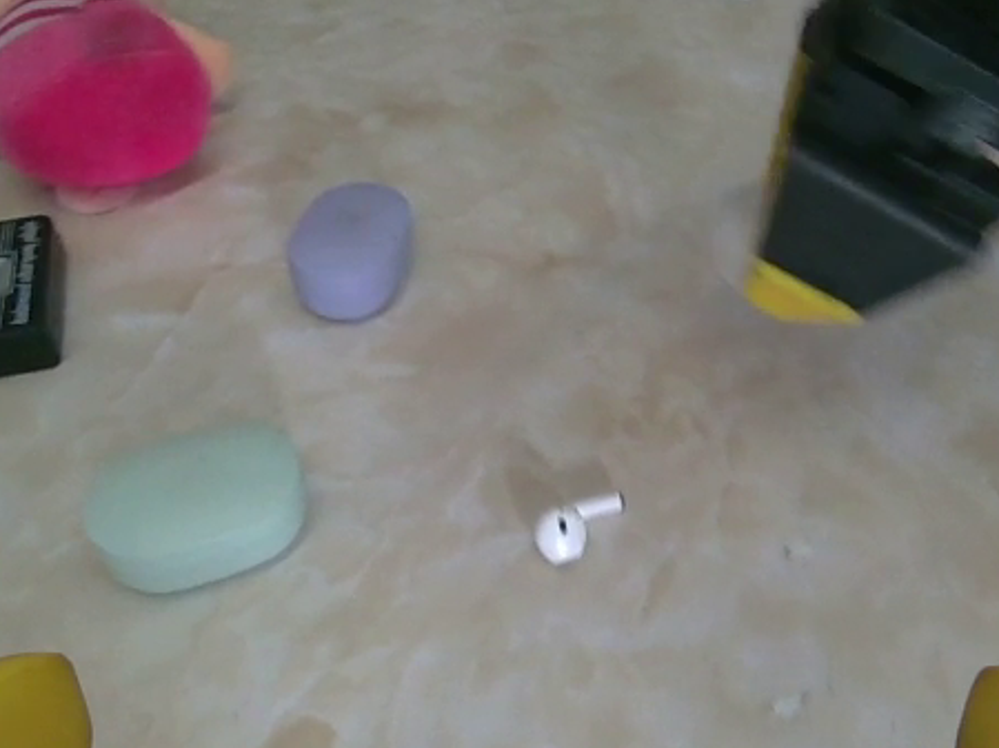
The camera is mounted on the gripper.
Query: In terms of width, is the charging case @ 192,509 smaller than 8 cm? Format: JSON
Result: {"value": true}
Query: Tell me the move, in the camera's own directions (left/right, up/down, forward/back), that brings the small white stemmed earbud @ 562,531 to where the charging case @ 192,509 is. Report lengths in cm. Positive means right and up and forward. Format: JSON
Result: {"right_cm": -10.1, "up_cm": 0.8, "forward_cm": -1.6}
